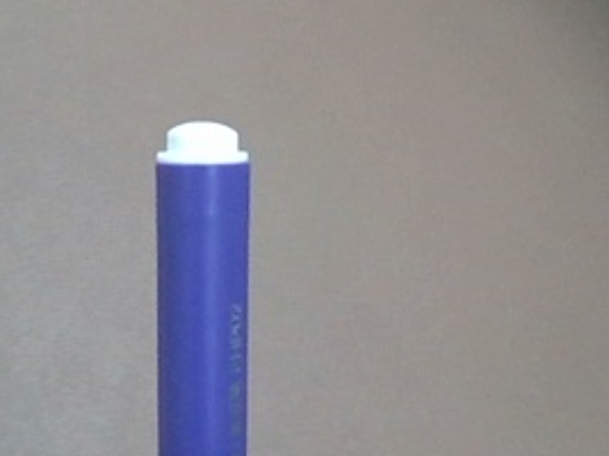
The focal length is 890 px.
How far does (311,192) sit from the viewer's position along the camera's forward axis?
0.37 m

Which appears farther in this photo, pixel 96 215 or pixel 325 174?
pixel 325 174

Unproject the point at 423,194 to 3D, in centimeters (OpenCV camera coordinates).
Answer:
(5.1, -1.5, 38.6)

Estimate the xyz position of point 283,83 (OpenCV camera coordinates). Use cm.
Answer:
(-1.0, -6.5, 39.5)

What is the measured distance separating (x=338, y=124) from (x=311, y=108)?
14 millimetres

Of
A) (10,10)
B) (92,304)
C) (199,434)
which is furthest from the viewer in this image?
(10,10)

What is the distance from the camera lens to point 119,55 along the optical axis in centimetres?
37.7

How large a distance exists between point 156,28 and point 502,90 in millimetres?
168

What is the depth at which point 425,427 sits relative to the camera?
1.095ft

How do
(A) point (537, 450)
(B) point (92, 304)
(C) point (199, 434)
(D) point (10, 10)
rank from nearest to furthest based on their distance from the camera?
(C) point (199, 434)
(B) point (92, 304)
(A) point (537, 450)
(D) point (10, 10)

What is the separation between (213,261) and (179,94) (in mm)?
244

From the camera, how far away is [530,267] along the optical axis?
38.3 cm

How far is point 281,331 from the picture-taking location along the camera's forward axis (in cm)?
33.6

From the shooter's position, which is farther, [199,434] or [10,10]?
[10,10]

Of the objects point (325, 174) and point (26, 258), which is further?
point (325, 174)

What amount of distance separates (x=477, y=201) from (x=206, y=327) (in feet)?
0.87

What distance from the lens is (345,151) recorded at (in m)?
0.39

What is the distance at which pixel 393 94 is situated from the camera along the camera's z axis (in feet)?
1.34

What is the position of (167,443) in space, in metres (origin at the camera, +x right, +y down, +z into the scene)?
(-0.023, 0.036, 0.151)

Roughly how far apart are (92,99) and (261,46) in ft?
0.28

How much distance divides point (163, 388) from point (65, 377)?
168 millimetres

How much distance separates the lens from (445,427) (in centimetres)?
33.6

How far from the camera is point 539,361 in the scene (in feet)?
1.19
